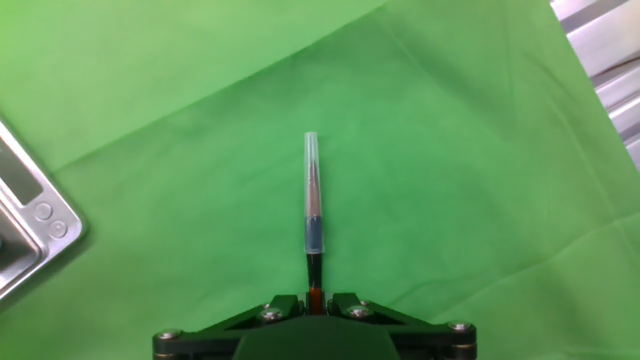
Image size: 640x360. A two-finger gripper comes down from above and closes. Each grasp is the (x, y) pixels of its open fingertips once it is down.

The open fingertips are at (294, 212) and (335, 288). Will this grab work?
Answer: No

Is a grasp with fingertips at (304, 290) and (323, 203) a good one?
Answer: No

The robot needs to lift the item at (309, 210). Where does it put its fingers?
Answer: [[290, 241], [337, 232]]

